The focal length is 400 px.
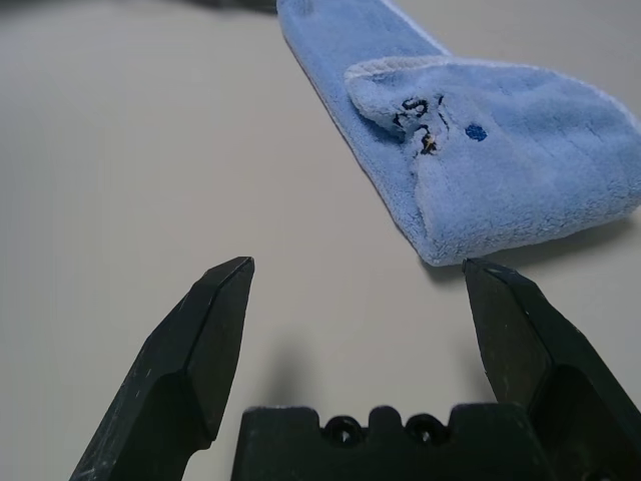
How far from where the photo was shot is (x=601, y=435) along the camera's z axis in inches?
2.64

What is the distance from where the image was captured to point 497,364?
9.7 cm

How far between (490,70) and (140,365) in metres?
0.193

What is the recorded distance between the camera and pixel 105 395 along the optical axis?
0.412 feet

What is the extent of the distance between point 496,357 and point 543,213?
0.075 m

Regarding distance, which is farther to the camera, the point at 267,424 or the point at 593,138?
the point at 593,138

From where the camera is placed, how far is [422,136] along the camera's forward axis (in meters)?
0.167

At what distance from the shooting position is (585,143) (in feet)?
0.516

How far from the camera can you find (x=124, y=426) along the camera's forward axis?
63mm

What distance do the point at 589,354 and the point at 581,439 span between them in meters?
0.016

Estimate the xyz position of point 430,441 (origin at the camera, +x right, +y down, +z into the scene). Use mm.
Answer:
(18, 32, 62)

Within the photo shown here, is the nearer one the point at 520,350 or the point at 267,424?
the point at 267,424

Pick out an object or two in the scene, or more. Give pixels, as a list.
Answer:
- towel [521, 171]

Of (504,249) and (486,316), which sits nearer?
(486,316)

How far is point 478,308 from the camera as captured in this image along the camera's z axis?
11.1 cm

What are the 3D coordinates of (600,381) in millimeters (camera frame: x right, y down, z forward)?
(51, 25, 70)

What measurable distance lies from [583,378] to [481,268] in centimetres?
4.3

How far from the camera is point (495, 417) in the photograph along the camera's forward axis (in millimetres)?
62
